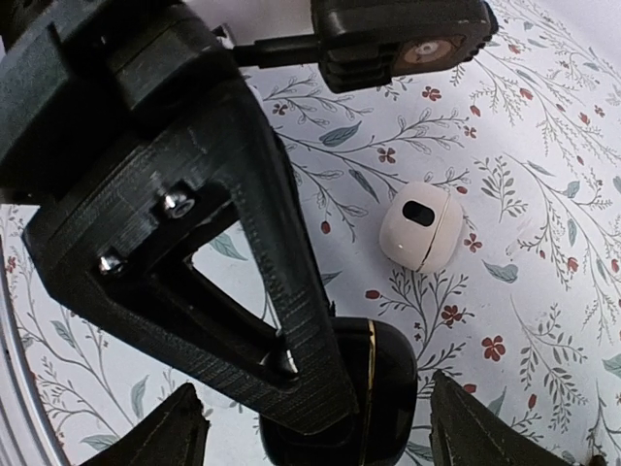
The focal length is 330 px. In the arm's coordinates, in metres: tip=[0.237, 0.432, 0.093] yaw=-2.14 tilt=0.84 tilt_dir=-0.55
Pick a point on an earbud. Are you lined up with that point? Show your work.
Earbud: pixel (423, 222)
Spot straight below the gripper: (316, 400)
Error right in the image ≈ 0.060 m
Error up in the image ≈ 0.085 m
Image right, in the arm's axes = (cos(yaw), sin(yaw)) = (cos(-2.14), sin(-2.14)) = (-0.539, -0.842)
Image up, in the arm's axes = (-sin(yaw), cos(yaw)) = (0.842, -0.539)
Move = error right · image right + error up · image up = 0.060 · (-0.539, -0.842) + 0.085 · (0.842, -0.539) = (0.039, -0.096) m
New position = tip + move = (0.237, 0.432) + (0.039, -0.096) = (0.276, 0.336) m
Distance to move = √(0.039² + (-0.096)²) = 0.104 m
Lined up (within 0.02 m)? 0.104 ≥ 0.02, so no
